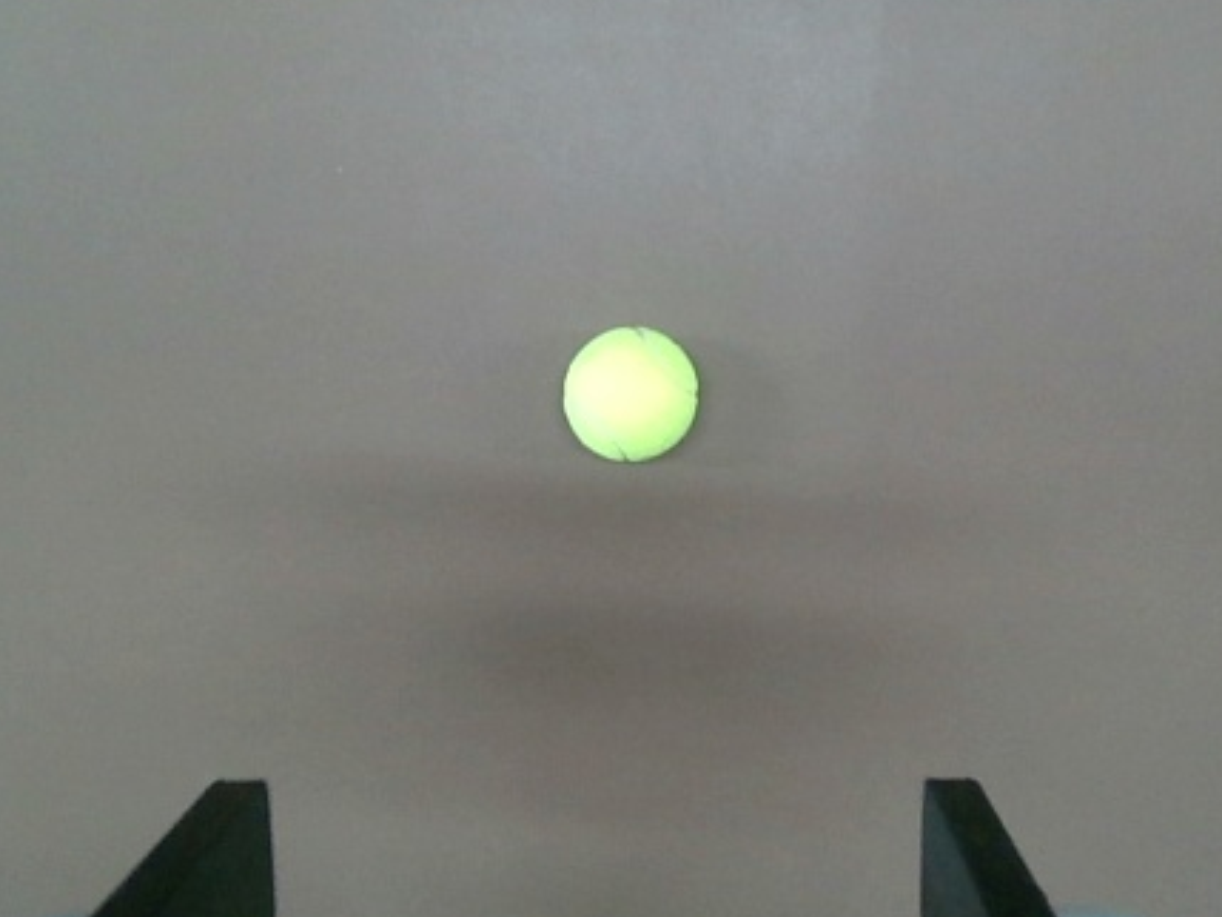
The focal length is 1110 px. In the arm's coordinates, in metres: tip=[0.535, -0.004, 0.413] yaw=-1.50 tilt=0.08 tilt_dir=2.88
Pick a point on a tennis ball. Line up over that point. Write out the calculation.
Tennis ball: at (633, 383)
Where the gripper would land: (668, 385)
Offset right in the image ≈ -0.017 m
Offset up in the image ≈ 0.002 m
Image right, in the arm's axes = (cos(yaw), sin(yaw)) = (cos(-1.50), sin(-1.50)) = (0.071, -0.997)
Image up, in the arm's axes = (-sin(yaw), cos(yaw)) = (0.997, 0.071)
Move = offset right · image right + offset up · image up = -0.017 · (0.071, -0.997) + 0.002 · (0.997, 0.071) = (0.001, 0.017) m
Target = tip + move = (0.535, -0.004) + (0.001, 0.017) = (0.536, 0.013) m
Length of the move = √(0.001² + 0.017²) = 0.017 m
Lined up before the move (within 0.02 m)? 0.017 < 0.02, so yes
